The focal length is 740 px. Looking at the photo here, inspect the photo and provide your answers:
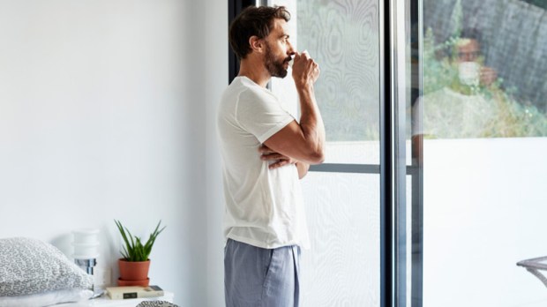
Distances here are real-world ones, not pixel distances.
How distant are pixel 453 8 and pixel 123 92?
1533 millimetres

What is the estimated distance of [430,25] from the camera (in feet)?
8.82

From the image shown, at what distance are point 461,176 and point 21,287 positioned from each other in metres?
1.54

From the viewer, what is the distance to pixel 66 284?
8.40 ft

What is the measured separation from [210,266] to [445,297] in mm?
1439

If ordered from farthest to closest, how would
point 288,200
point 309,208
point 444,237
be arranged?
point 309,208, point 444,237, point 288,200

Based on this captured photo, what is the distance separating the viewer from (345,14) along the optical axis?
3.02m

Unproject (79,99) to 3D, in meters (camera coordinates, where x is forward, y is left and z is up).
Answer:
(3.19, 0.84, 0.23)

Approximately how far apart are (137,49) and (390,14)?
122 cm

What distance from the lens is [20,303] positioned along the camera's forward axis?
246 centimetres

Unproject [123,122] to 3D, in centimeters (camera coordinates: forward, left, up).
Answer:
(335, 68, 14)

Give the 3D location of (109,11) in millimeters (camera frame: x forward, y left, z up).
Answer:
(3301, 732, 638)

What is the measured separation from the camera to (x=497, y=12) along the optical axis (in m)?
2.49

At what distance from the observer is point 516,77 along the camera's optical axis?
2.45 metres

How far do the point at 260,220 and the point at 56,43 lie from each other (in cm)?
145

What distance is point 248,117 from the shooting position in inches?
85.3

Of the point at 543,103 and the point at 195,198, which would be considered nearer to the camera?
the point at 543,103

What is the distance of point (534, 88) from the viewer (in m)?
2.41

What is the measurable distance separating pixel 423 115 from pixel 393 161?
0.74ft

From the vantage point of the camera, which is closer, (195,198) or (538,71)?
(538,71)

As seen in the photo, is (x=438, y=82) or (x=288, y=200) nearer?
(x=288, y=200)

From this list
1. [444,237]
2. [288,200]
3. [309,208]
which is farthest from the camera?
[309,208]

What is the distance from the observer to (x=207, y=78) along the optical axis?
3699 mm
